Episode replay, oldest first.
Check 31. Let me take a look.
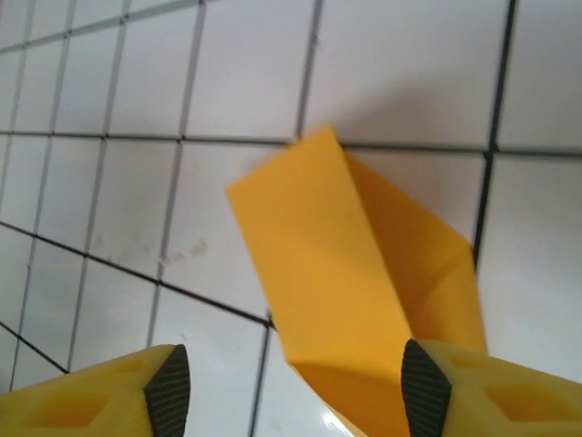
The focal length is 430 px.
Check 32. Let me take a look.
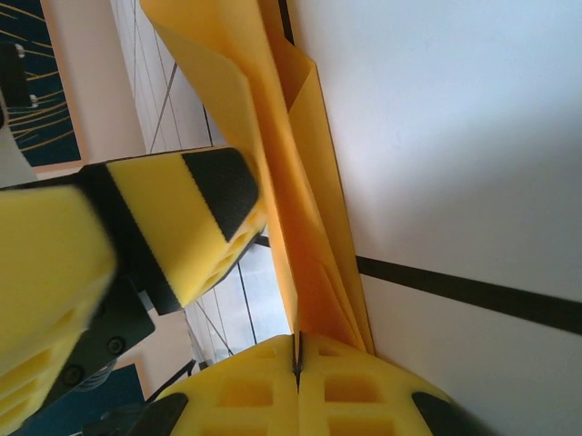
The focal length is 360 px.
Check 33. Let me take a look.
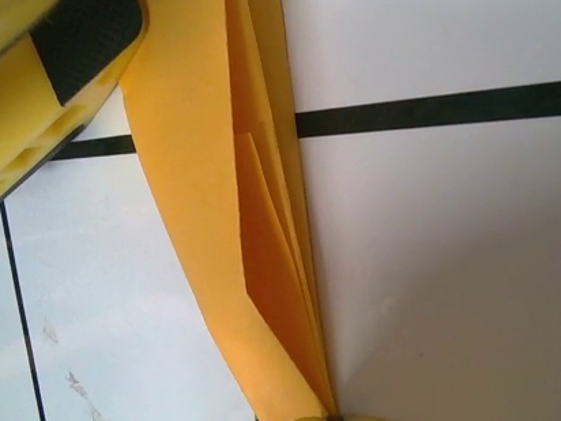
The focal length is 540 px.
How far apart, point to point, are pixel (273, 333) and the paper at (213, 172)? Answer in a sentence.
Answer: I'd say 2.9 centimeters.
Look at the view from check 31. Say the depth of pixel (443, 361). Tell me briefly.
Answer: 7.8 centimeters or so.
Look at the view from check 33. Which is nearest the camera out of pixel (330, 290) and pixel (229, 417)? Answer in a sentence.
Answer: Pixel (330, 290) is closer to the camera.
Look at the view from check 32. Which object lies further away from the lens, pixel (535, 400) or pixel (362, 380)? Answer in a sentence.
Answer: Pixel (362, 380) is farther.
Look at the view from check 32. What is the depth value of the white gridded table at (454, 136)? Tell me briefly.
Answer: 4.8 centimeters or so.
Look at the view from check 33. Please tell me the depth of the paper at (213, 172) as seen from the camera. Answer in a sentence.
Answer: It's roughly 9.4 centimeters from the lens.
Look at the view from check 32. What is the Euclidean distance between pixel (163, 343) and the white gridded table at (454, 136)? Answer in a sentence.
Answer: My estimate is 75.4 centimeters.
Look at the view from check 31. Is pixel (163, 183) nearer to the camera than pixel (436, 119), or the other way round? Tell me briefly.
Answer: Pixel (436, 119), by the look of it.
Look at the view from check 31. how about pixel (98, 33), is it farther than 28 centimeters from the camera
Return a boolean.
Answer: True
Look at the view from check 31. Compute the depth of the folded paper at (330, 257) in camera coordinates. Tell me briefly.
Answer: About 18.1 centimeters from the camera.
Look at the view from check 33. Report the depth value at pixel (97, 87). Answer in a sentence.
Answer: The depth is 10.6 centimeters.
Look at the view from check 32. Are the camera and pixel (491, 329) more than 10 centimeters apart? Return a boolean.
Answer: False
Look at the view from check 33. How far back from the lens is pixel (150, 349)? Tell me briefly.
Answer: Somewhere near 12.6 centimeters.
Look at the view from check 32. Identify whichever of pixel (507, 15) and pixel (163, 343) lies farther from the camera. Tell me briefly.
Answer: Pixel (163, 343), by depth.
